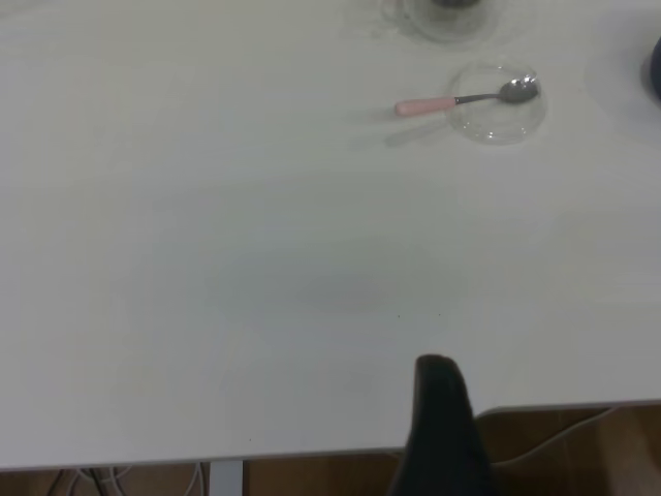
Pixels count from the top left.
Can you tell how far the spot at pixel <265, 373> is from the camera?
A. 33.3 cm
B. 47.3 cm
B. 47.3 cm
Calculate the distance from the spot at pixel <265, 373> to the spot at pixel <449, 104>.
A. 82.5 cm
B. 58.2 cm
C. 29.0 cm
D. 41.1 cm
C. 29.0 cm
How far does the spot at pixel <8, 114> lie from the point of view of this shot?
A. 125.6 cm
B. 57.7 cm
B. 57.7 cm
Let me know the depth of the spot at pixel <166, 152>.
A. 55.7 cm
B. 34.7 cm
A. 55.7 cm
